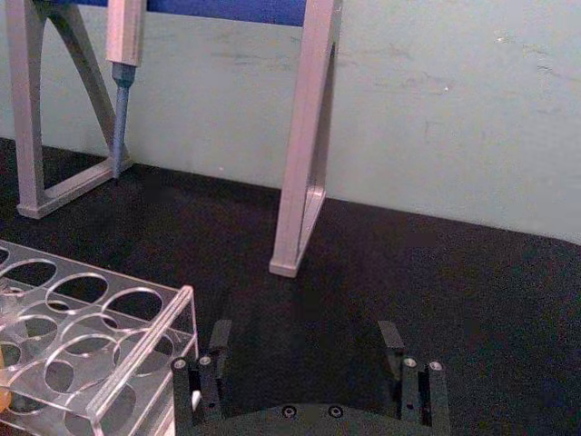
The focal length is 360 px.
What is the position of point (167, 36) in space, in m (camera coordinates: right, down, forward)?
(-0.147, -0.220, 0.431)

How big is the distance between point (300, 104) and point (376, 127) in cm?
17.1

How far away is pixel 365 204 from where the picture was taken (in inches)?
18.33

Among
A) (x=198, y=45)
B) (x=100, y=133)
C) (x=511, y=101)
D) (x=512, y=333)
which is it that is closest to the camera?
(x=512, y=333)

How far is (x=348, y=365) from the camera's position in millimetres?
256

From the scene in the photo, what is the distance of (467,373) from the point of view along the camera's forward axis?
0.26m

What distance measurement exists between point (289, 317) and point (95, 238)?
214 millimetres

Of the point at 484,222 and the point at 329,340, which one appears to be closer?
the point at 329,340

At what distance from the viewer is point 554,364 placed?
27.0 centimetres

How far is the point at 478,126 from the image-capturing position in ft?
1.31

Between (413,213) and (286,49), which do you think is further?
(413,213)

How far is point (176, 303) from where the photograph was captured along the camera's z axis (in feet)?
0.63

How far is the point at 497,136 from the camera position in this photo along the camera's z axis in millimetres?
399

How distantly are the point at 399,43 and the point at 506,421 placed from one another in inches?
13.84

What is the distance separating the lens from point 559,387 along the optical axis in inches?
9.97

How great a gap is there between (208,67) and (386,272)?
0.32 m

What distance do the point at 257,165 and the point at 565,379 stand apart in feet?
1.26

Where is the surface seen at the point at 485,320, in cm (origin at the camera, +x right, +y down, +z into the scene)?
(16.9, 8.8, 30.5)

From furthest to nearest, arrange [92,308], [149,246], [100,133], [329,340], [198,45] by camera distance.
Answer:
[100,133], [198,45], [149,246], [329,340], [92,308]

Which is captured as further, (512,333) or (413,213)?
(413,213)

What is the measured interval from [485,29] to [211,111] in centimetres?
32.1

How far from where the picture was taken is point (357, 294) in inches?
12.59

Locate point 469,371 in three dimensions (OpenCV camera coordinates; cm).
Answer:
(13.3, 11.2, 25.9)
